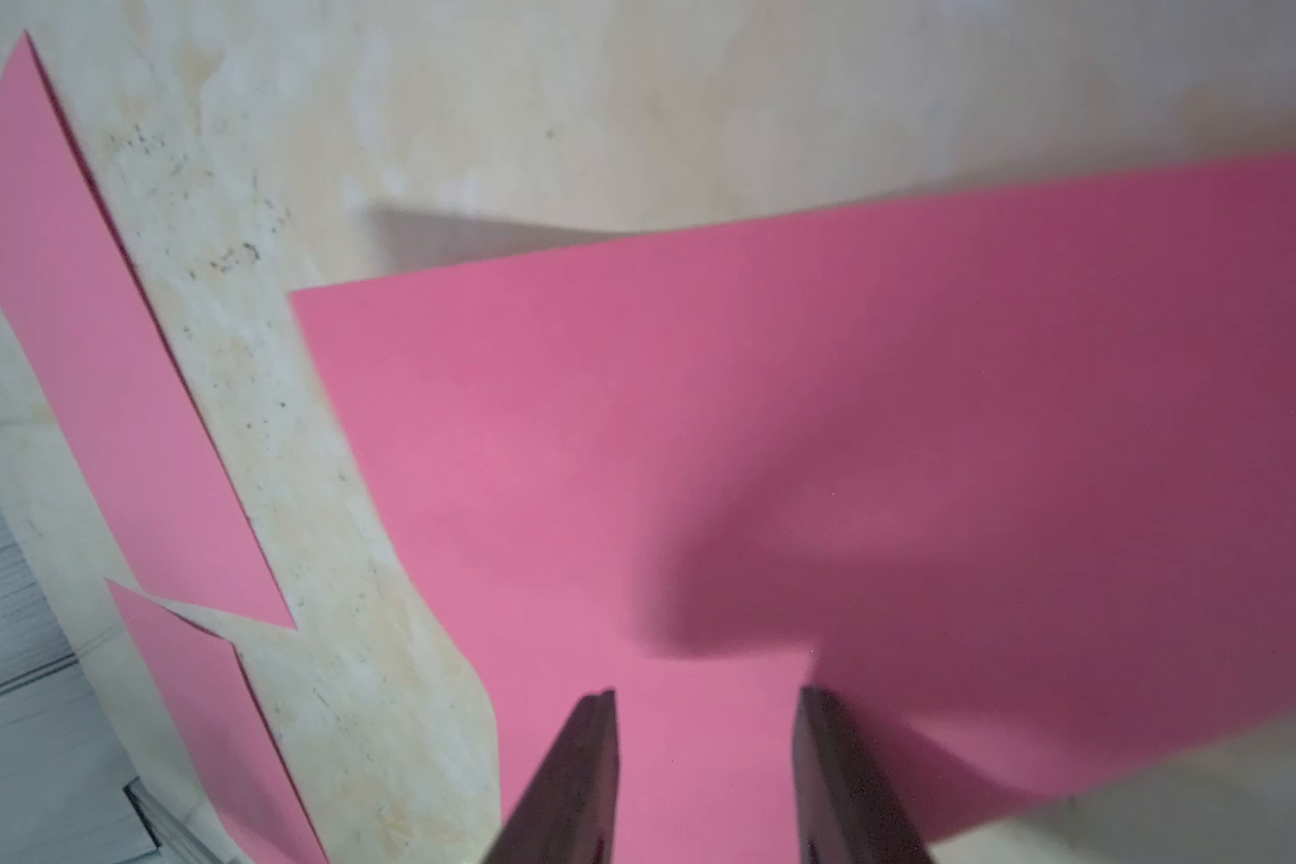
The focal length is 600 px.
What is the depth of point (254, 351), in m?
0.163
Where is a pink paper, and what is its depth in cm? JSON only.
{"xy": [1091, 466], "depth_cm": 6.4}
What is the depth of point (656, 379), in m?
0.089
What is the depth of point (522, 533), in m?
0.117
